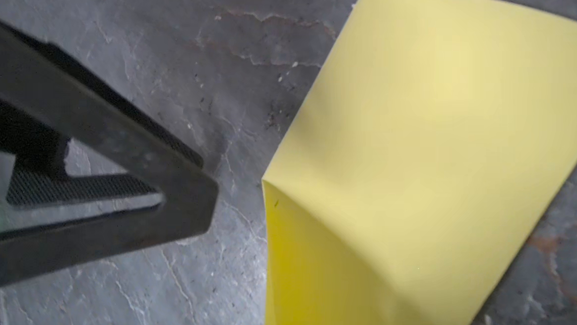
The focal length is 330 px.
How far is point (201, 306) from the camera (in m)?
0.16
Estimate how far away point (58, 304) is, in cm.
22.0
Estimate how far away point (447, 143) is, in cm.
12.1
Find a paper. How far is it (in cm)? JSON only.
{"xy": [465, 92], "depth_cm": 12.1}
